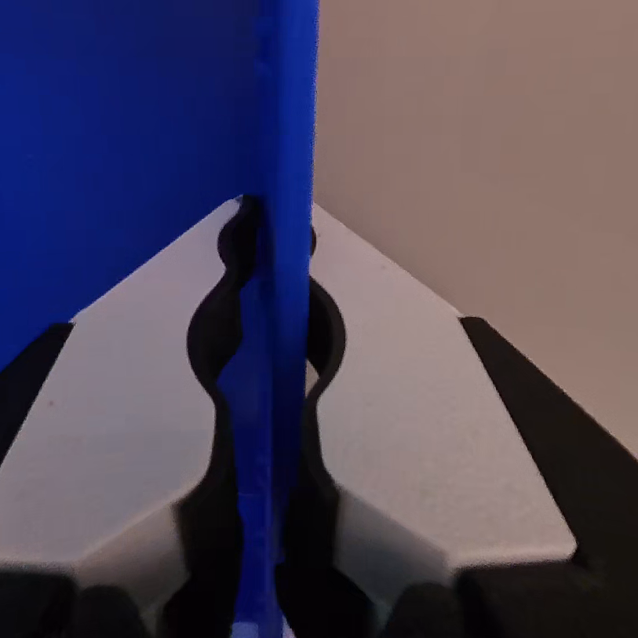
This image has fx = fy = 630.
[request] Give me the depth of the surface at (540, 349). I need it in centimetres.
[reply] About 22.3 cm.
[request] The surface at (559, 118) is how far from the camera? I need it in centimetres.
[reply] About 18.4 cm.
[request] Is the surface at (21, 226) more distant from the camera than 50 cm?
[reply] Nope.
